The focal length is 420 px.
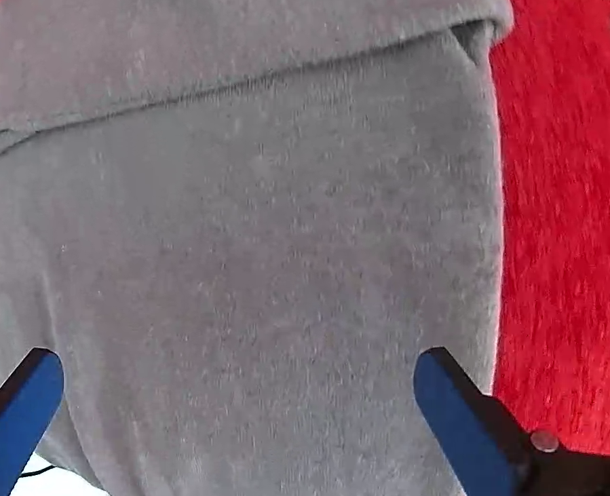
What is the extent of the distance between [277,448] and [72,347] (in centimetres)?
13.6

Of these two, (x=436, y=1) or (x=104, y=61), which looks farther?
(x=104, y=61)

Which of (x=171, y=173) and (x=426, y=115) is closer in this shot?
(x=426, y=115)

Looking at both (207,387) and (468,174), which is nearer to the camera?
(468,174)

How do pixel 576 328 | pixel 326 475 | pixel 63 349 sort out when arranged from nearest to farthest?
1. pixel 576 328
2. pixel 326 475
3. pixel 63 349

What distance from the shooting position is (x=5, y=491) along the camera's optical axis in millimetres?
62

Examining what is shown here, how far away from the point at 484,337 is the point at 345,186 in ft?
0.252

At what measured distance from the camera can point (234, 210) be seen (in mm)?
175

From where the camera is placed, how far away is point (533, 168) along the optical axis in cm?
14.1

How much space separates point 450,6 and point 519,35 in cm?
3.5

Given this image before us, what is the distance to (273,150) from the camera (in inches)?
6.63

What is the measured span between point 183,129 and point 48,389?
0.437 ft

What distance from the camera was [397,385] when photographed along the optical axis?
15.0 cm

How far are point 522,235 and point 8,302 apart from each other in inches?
12.58

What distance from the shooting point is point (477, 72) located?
134 mm

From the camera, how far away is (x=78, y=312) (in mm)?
214

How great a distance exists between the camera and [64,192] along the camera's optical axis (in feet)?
0.713

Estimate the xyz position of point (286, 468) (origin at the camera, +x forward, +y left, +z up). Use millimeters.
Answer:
(179, 5, -105)

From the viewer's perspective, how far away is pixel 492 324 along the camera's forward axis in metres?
0.140

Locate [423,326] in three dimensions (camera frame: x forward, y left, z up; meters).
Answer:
(0.147, -0.044, -0.028)

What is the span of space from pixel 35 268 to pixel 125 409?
111 millimetres

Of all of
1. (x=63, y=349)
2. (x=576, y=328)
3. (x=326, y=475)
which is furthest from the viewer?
(x=63, y=349)

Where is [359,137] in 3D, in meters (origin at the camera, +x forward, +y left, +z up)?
(0.155, -0.022, 0.042)
